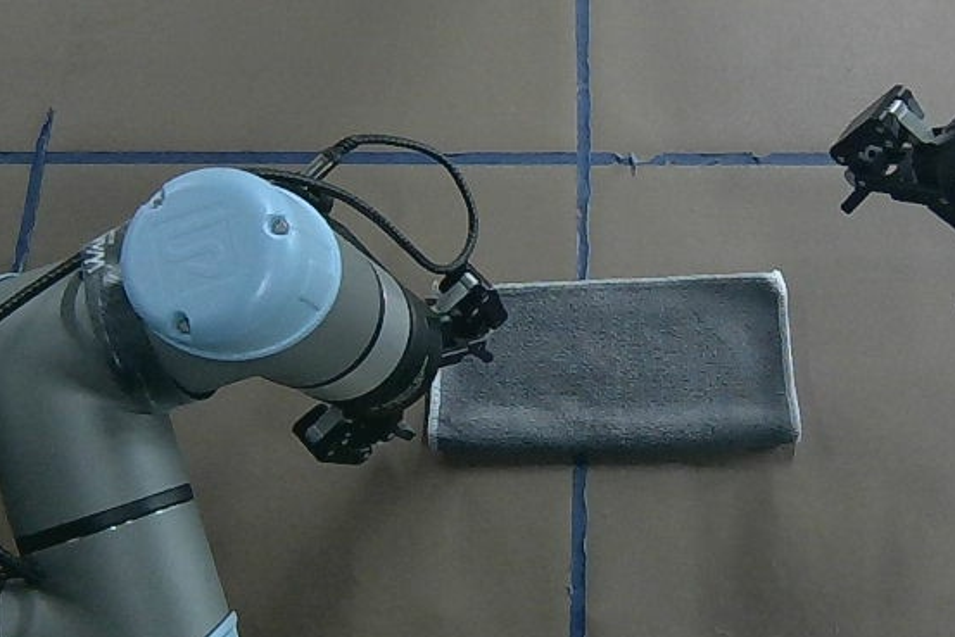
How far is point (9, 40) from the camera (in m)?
0.931
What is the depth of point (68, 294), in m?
0.504
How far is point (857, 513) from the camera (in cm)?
80.6
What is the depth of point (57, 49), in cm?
92.7
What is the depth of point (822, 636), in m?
0.782
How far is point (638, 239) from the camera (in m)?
0.874
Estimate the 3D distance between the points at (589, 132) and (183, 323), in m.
0.473
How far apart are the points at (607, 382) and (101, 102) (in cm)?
44.2
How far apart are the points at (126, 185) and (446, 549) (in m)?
0.363
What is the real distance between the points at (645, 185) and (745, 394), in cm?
17.7
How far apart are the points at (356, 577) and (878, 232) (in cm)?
43.8
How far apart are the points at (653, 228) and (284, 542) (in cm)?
33.6
